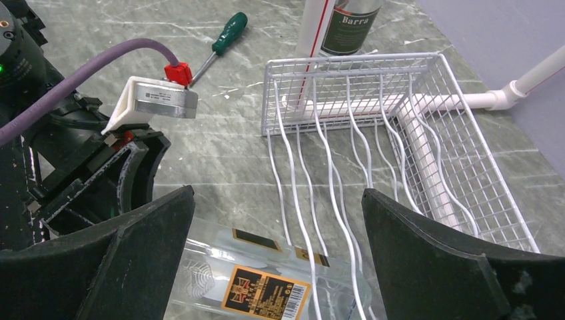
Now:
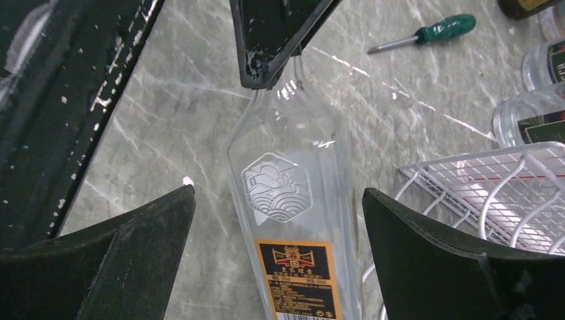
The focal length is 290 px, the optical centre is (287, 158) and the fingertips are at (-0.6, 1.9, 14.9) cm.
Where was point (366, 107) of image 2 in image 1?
[212, 117]
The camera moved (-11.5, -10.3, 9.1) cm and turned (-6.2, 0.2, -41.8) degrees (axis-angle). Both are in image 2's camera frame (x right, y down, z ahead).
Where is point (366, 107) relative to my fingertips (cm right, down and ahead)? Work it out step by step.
Match in image 1: (212, 117)
Lens distortion: small
With the camera's turn undone = (212, 117) rotated by (6.2, -0.2, 41.8) degrees = (268, 45)
Shift in x = 268 - 366 = -98 px
Pixels from centre = 268 - 287 = -19 px
Depth = (focal length * move right - pixels from centre * move ahead) / shift = (290 * (-11.5) - (-19) * 9.1) / (-98) = (-3335 - (-172.9)) / (-98) = -3162.1 / (-98) = 32.3 cm
Right of the camera = (x - centre x) * depth / focal length = (366 - 287) * 32.3 / 290 = 8.8 cm
Down from the camera = (y - centre y) * depth / focal length = (107 - 158) * 32.3 / 290 = -5.7 cm
From the fingertips = (right, down, depth) - fingertips = (8.8, -5.7, 32.3) - (-0.6, 1.9, 14.9) = (9.4, -7.6, 17.4) cm
If I closed now, would that point be between the fingertips? no
